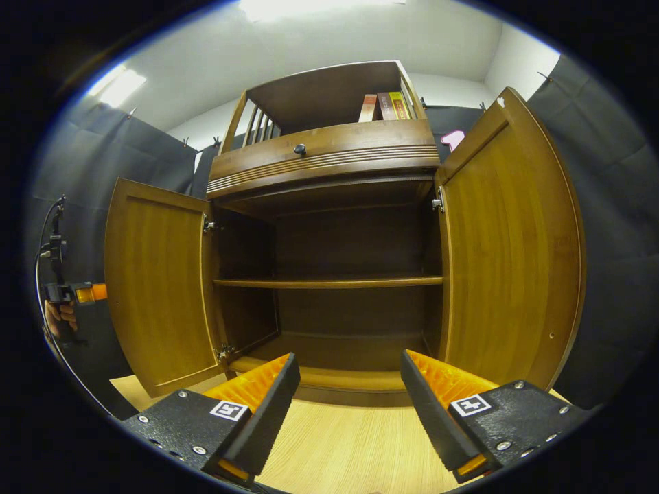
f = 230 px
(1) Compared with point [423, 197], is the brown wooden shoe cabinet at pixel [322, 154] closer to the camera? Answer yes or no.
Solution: Yes
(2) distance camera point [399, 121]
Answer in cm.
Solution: 41.7 centimetres
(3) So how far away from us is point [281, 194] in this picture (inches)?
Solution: 20.2 inches
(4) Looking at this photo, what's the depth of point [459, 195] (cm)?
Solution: 30.5 centimetres
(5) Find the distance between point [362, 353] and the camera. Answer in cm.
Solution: 66.8 centimetres
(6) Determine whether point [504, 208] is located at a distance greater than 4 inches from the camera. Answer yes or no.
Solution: Yes
